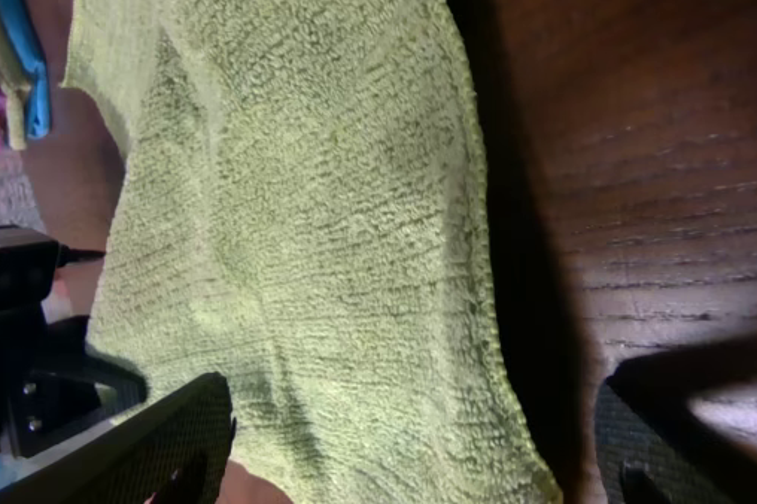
* **L/R offset from the fingertips to the green cloth at pixel [274, 78]:** 1.5 inches left
* **the green cloth at pixel [274, 78] approach-axis distance ahead of gripper:** 2.8 inches
* **Wrist camera up/down from the gripper axis toward the green cloth at pixel [274, 78]:** up
